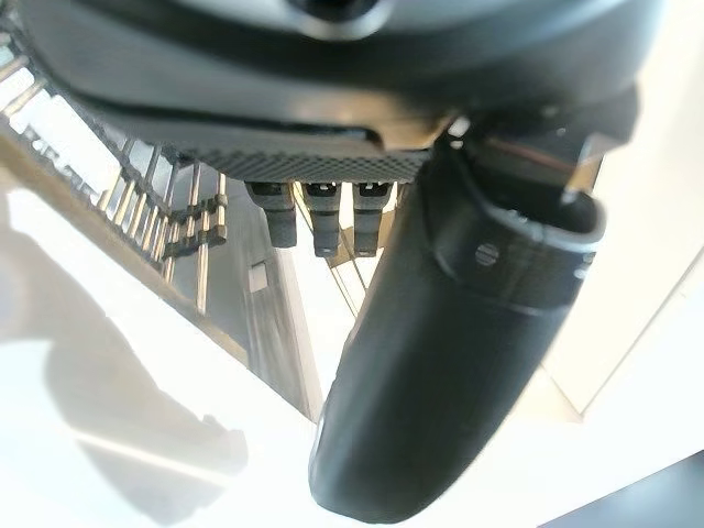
What's the camera-distance offset of the surface at column 79, row 495 beyond the surface at column 492, row 403, in cm? Roughly is fine. 2 centimeters
Estimate the distance between the camera and the surface at column 509, row 20. (Unit: cm) Roughly is fine. 4 centimeters
The surface at column 307, row 341 or the surface at column 532, row 321, which one's closer? The surface at column 532, row 321
What's the z-distance of the surface at column 472, row 450 from the camera, in cm? Roughly is fine. 7 centimeters
